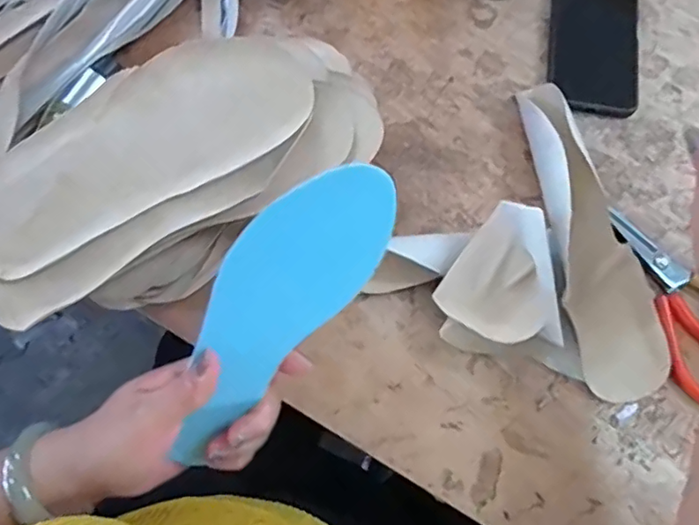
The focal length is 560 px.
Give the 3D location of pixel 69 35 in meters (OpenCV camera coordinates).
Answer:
(-0.233, -0.188, 0.452)

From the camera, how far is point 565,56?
1.684 feet

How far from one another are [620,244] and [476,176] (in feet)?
0.408

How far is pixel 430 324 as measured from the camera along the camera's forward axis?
43.2cm

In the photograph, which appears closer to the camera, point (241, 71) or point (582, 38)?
point (241, 71)

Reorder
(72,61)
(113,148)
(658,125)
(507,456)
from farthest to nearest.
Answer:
(658,125)
(72,61)
(507,456)
(113,148)

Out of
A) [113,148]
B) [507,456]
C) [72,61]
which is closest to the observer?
[113,148]

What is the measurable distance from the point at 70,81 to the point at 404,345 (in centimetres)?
34.0

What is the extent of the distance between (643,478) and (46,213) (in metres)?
0.442

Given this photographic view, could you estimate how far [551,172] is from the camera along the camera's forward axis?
44.9cm

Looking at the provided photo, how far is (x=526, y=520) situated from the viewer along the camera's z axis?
1.274 feet

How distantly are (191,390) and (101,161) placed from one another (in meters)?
0.169

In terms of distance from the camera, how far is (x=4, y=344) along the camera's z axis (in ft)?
3.579

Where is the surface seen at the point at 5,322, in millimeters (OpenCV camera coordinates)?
(-208, 36, 333)

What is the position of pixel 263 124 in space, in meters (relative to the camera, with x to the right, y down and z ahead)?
(-0.060, -0.095, 0.381)

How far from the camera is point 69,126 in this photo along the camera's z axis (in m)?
0.359

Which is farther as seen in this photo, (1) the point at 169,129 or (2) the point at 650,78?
(2) the point at 650,78

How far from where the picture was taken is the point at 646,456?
40.7cm

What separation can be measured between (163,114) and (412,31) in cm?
26.3

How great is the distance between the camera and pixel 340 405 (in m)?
0.403

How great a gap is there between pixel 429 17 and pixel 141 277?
1.171 feet

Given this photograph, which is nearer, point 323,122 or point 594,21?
point 323,122

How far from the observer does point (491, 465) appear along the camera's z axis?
0.400 meters
